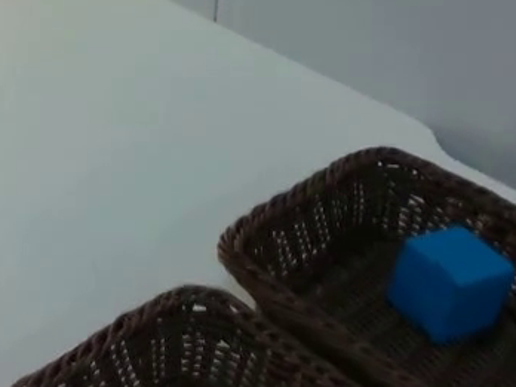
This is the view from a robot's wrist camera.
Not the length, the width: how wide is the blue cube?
Somewhere near 2.9 inches.
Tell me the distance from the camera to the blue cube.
The blue cube sits about 21.7 inches away.
